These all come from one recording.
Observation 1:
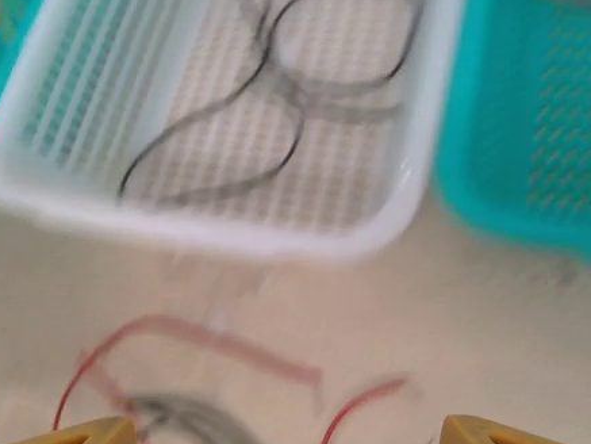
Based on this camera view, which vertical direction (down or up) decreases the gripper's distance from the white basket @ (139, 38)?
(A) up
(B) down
(A)
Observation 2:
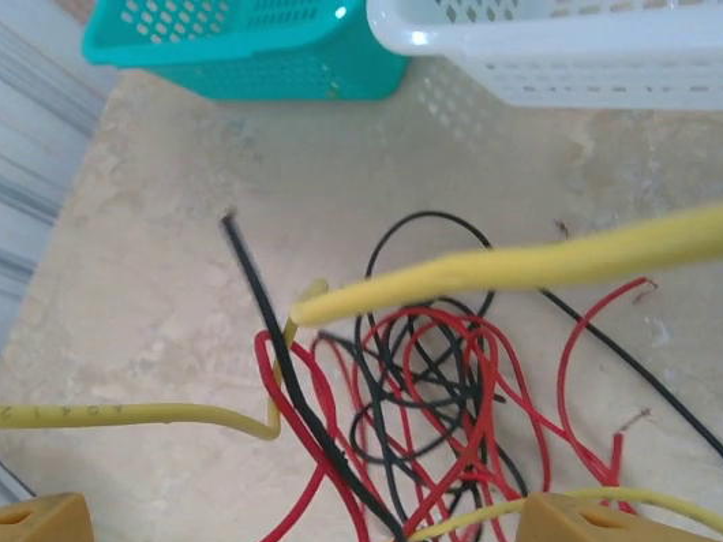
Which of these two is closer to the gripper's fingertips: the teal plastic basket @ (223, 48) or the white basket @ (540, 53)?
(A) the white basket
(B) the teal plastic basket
(A)
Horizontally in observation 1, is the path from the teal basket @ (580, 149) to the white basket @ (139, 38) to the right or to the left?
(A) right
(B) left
(B)
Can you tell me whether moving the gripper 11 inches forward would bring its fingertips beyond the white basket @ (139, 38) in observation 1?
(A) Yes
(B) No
(B)
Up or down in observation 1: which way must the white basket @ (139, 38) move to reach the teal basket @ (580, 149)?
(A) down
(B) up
(A)
